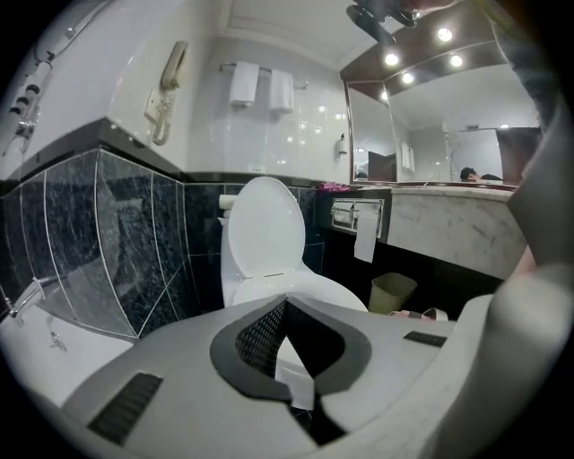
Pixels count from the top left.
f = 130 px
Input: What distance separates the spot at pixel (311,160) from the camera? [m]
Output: Maybe 0.862 m.
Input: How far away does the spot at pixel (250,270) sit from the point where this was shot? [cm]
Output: Close to 54.2 cm.
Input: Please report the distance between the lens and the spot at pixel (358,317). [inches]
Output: Maybe 2.6 in.
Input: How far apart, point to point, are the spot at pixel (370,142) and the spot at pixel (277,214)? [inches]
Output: My estimate is 40.7 in.
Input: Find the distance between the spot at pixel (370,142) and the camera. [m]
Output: 0.916 m.
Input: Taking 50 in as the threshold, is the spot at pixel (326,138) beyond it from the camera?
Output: No.
